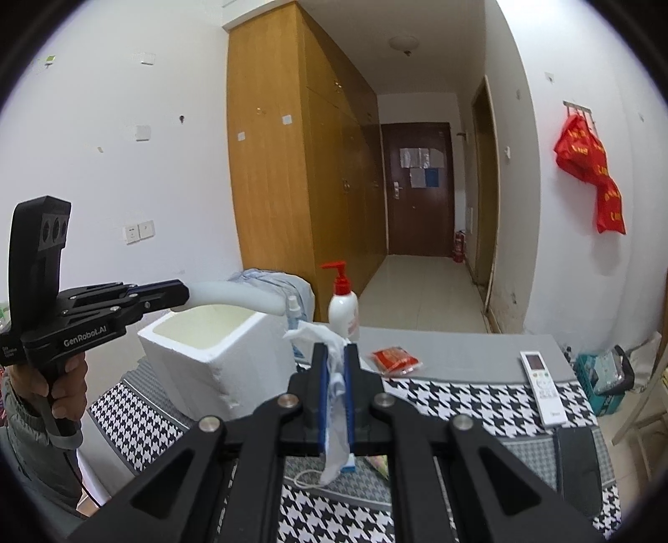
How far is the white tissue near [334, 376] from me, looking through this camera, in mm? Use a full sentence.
The white tissue near [334, 376] has a depth from the camera of 105 millimetres.
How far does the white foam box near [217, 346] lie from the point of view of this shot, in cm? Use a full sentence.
The white foam box near [217, 346] appears at a camera distance of 26.4 centimetres.
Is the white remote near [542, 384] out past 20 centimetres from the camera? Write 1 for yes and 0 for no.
1
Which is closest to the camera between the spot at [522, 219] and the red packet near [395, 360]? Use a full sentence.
Of the two, the spot at [522, 219] and the red packet near [395, 360], the one nearest the camera is the red packet near [395, 360].
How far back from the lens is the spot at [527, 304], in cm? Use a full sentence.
The spot at [527, 304] has a depth from the camera of 107.6 centimetres.
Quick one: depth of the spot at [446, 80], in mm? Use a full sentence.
Along the camera's viewing axis, the spot at [446, 80] is 2278 millimetres out.
